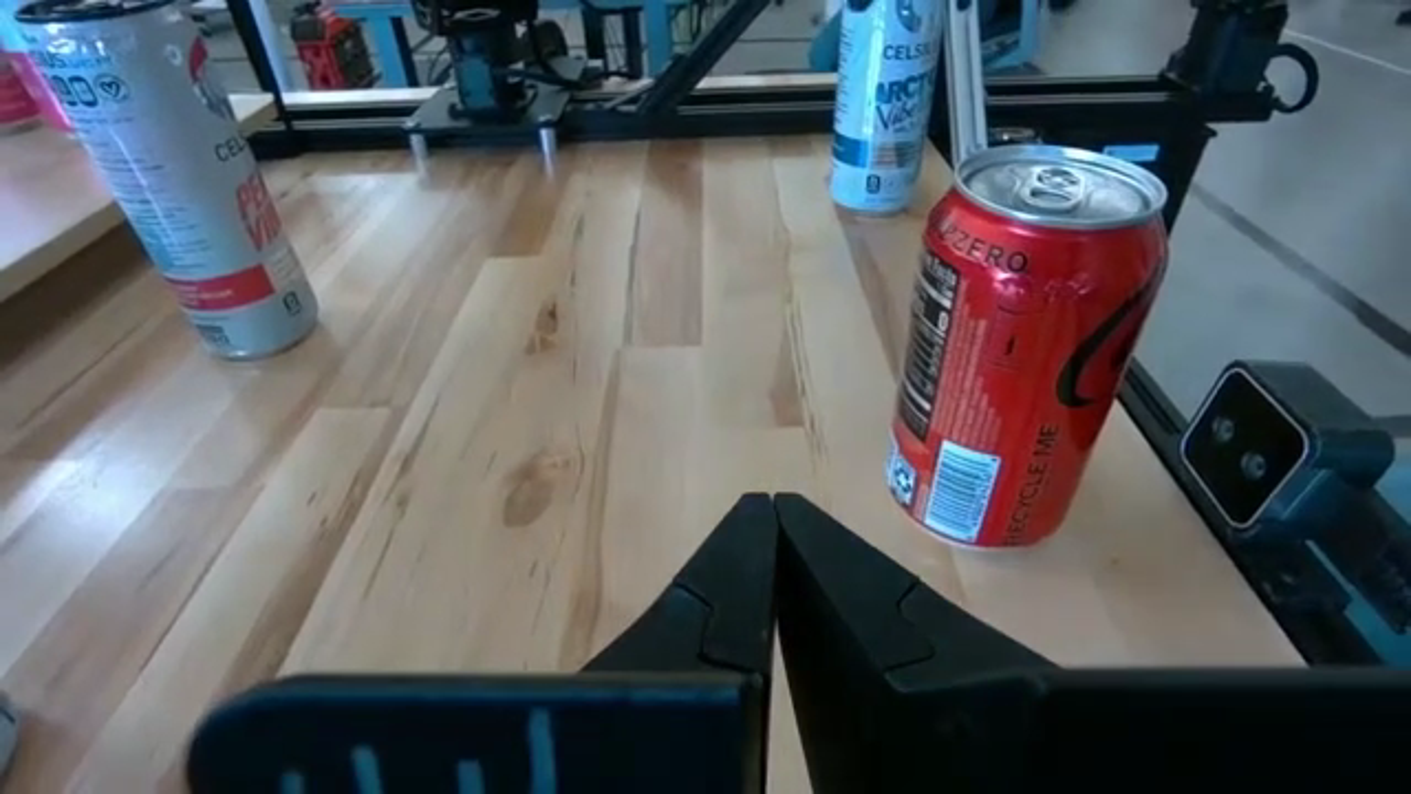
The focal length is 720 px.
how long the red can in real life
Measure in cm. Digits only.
12.8
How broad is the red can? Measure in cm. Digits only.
6.0
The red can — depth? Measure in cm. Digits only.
19.4
